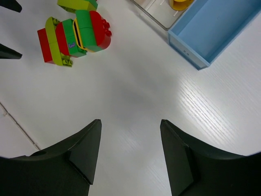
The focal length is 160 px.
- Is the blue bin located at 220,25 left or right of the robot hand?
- My answer: right.
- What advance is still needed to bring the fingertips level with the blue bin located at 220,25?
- 18.6 cm forward.
